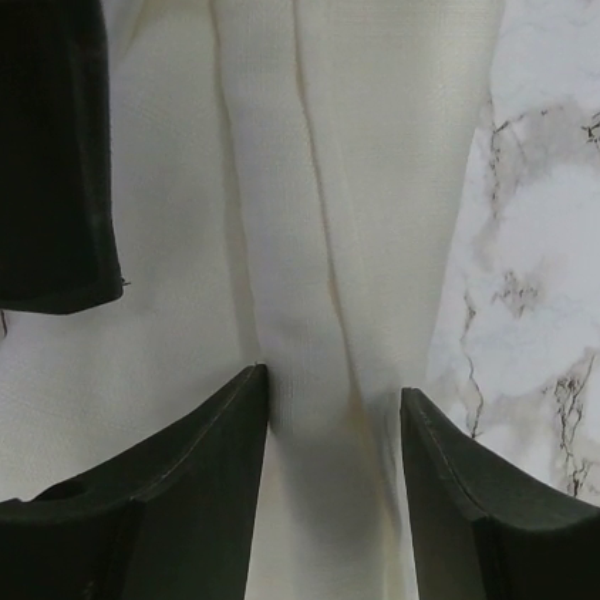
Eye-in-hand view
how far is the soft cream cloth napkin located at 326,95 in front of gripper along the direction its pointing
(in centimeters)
Looks like 6.0 centimeters.
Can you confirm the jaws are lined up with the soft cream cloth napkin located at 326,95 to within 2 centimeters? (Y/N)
N
